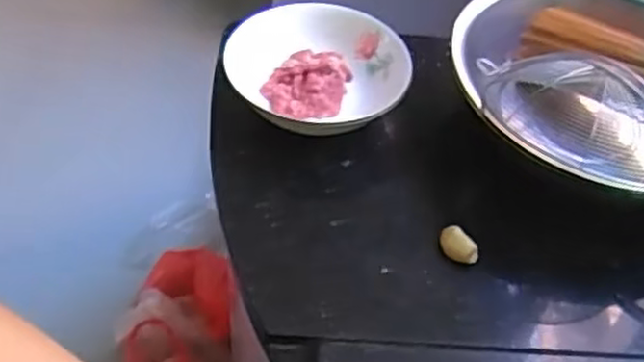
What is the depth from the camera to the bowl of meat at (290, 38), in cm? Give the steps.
Edges: (222, 68), (412, 68)
True span across the line of sight ≈ 18.2 cm
Apparent span = 412 - 222 = 190 px
Focal length ≈ 720 px
Distance from the camera = focal length * true span / apparent span = 720 * 18.2 / 190 = 69.0 cm
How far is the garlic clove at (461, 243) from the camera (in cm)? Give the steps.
Edges: (439, 246), (478, 247)
True span across the line of sight ≈ 3.2 cm
Apparent span = sqrt((478 - 439)^2 + (247 - 246)^2) = 39 px
Distance from the camera = focal length * true span / apparent span = 720 * 3.2 / 39 = 59.1 cm
